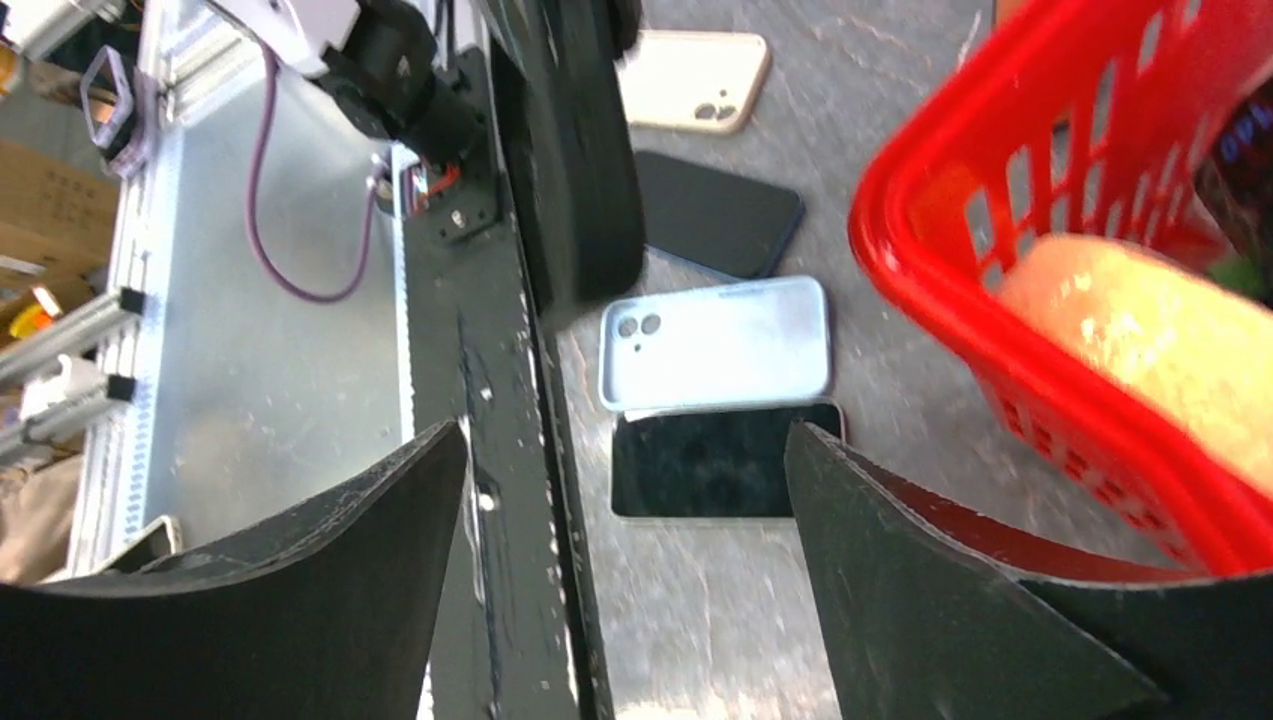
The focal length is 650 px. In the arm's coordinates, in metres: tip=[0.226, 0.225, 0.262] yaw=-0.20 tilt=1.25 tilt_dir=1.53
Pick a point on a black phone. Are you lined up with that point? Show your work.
Black phone: pixel (700, 468)
Spot straight below the gripper: (811, 521)
Offset right in the image ≈ -0.062 m
Offset up in the image ≈ 0.033 m
Image right, in the arm's axes = (cos(yaw), sin(yaw)) = (cos(-0.20), sin(-0.20)) = (0.980, -0.199)
Image up, in the arm's axes = (-sin(yaw), cos(yaw)) = (0.199, 0.980)
Move = offset right * image right + offset up * image up = -0.062 * (0.980, -0.199) + 0.033 * (0.199, 0.980) = (-0.054, 0.045) m
Target = tip + move = (0.226, 0.225) + (-0.054, 0.045) = (0.172, 0.270) m
Length of the move = sqrt((-0.054)^2 + 0.045^2) = 0.070 m
Lined up (within 0.02 m)? 0.070 >= 0.02, so no
